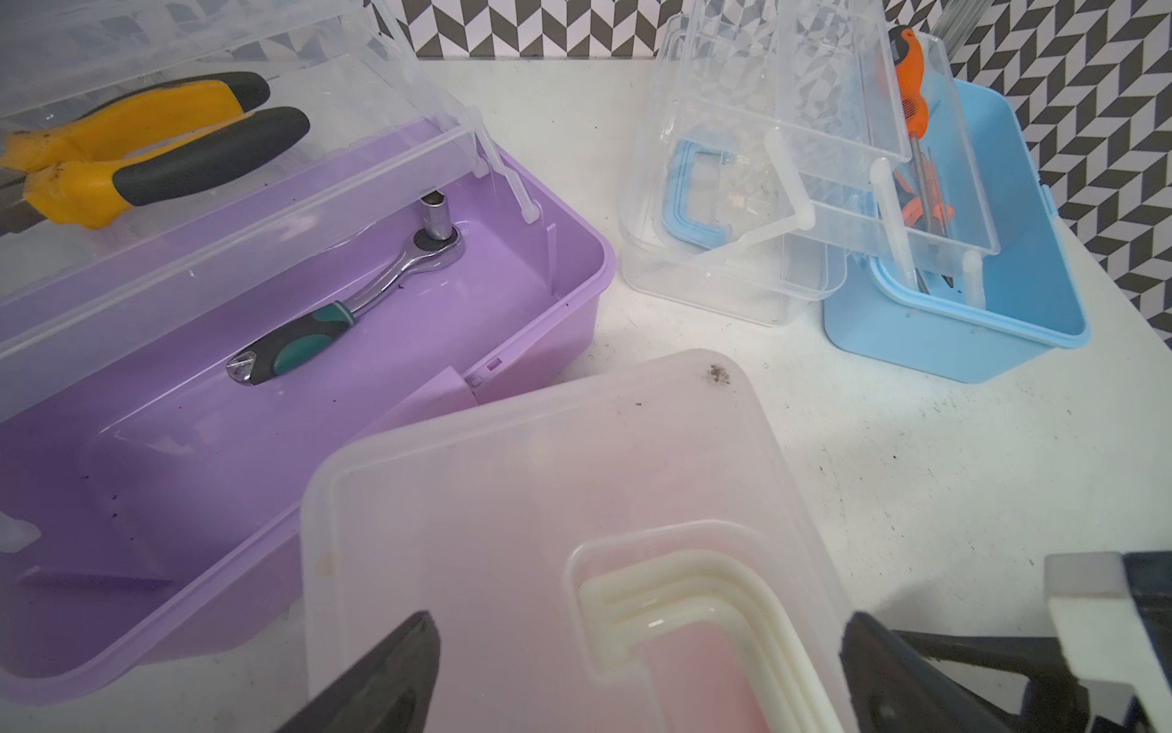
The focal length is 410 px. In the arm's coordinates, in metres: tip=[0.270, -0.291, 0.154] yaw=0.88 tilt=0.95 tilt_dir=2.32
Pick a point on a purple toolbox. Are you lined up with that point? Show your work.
Purple toolbox: at (190, 476)
Spot straight below the gripper: (561, 610)
Error right in the image ≈ -0.202 m
Error up in the image ≈ 0.060 m
Image right, in the arm's axes = (cos(yaw), sin(yaw)) = (cos(0.88), sin(0.88)) = (0.637, 0.771)
Image up, in the arm's axes = (-sin(yaw), cos(yaw)) = (-0.771, 0.637)
Move = error right · image right + error up · image up = -0.202 · (0.637, 0.771) + 0.060 · (-0.771, 0.637) = (-0.175, -0.118) m
Target = tip + move = (0.270, -0.291) + (-0.175, -0.118) = (0.095, -0.409) m
Distance to move = √((-0.175)² + (-0.118)²) = 0.211 m
Lined up (within 0.02 m)? 0.211 ≥ 0.02, so no
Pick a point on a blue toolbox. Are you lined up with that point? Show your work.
Blue toolbox: at (1014, 286)
Spot straight below the gripper: (561, 610)
Error right in the image ≈ 0.352 m
Error up in the image ≈ 0.218 m
Image right, in the arm's axes = (cos(yaw), sin(yaw)) = (cos(0.88), sin(0.88)) = (0.637, 0.771)
Image up, in the arm's axes = (-sin(yaw), cos(yaw)) = (-0.771, 0.637)
Move = error right · image right + error up · image up = 0.352 · (0.637, 0.771) + 0.218 · (-0.771, 0.637) = (0.056, 0.410) m
Target = tip + move = (0.270, -0.291) + (0.056, 0.410) = (0.326, 0.119) m
Distance to move = √(0.056² + 0.410²) = 0.414 m
Lined up (within 0.02 m)? 0.414 ≥ 0.02, so no
